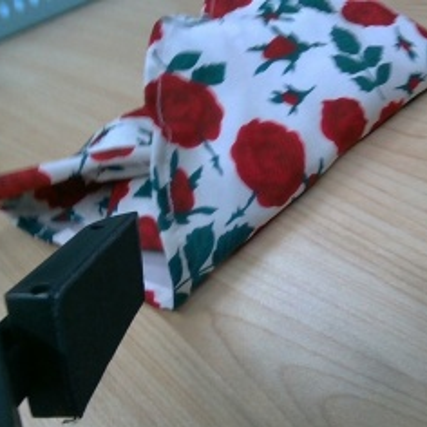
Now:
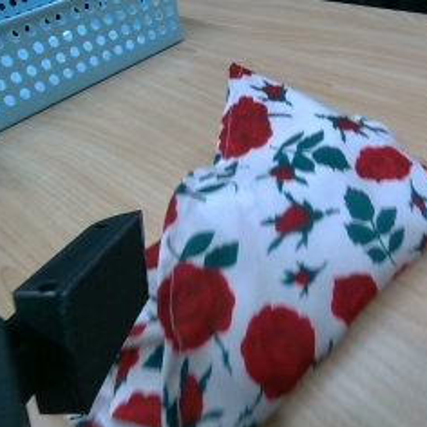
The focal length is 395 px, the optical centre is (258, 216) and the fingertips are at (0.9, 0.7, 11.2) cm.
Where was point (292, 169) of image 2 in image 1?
[278, 13]
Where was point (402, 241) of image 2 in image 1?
[390, 75]
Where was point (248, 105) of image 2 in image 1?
out of view
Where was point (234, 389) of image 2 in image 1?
[225, 190]
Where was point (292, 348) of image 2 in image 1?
[282, 159]
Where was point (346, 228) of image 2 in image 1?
[333, 59]
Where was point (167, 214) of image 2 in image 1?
[152, 34]
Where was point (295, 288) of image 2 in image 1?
[284, 107]
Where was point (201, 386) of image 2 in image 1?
[192, 181]
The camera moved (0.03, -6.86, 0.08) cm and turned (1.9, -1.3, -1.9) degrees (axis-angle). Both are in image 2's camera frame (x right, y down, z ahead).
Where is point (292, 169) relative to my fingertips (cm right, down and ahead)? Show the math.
In image 1: (278, 13)
Lens distortion: small
Corrected for the turn = (278, 13) rotated by (-1.9, 1.3, 1.9) degrees = (293, 30)
Shift in y = 30 - 169 = -139 px
Pixels from centre = 30 - 216 = -186 px
Depth = (focal length * move down - pixels from centre * move ahead) / shift = (395 * (-6.86) - (-186) * 0.08) / (-139) = (-2709.7 - (-14.88)) / (-139) = -2694.82 / (-139) = 19.4 cm
Right of the camera = (x - centre x) * depth / focal length = (292 - 258) * 19.4 / 395 = 1.7 cm
Down from the camera = (y - centre y) * depth / focal length = (169 - 216) * 19.4 / 395 = -2.3 cm
From the fingertips = (right, down, depth) - fingertips = (1.7, -2.3, 19.4) - (0.9, 0.7, 11.2) = (0.8, -3.0, 8.2) cm
Would closing now pinch that exact spot? no
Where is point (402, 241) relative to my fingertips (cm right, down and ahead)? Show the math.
In image 1: (390, 75)
Lens distortion: small
Corrected for the turn = (390, 75) rotated by (-1.9, 1.3, 1.9) degrees = (403, 93)
Shift in y = 93 - 241 = -148 px
Pixels from centre = 93 - 216 = -123 px
Depth = (focal length * move down - pixels from centre * move ahead) / shift = (395 * (-6.86) - (-123) * 0.08) / (-148) = (-2709.7 - (-9.84)) / (-148) = -2699.86 / (-148) = 18.2 cm
Right of the camera = (x - centre x) * depth / focal length = (402 - 258) * 18.2 / 395 = 6.6 cm
Down from the camera = (y - centre y) * depth / focal length = (241 - 216) * 18.2 / 395 = 1.2 cm
From the fingertips = (right, down, depth) - fingertips = (6.6, 1.2, 18.2) - (0.9, 0.7, 11.2) = (5.7, 0.5, 7.0) cm
Would closing now pinch that exact spot? no
